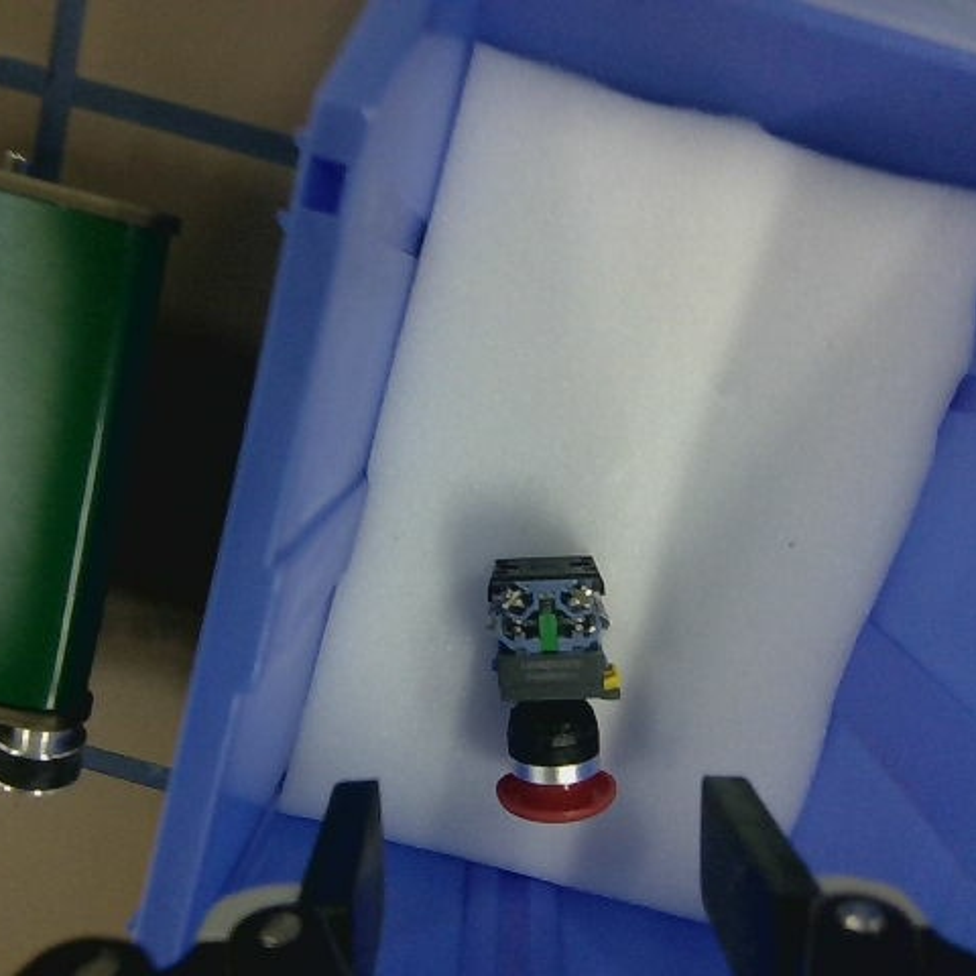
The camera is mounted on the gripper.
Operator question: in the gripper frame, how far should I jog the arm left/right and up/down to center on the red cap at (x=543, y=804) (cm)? Move the gripper 1.0 cm to the right and 5.2 cm down.
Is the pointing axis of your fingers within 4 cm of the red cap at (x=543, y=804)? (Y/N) N
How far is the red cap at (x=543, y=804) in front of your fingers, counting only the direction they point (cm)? 12.5 cm from the fingertips.
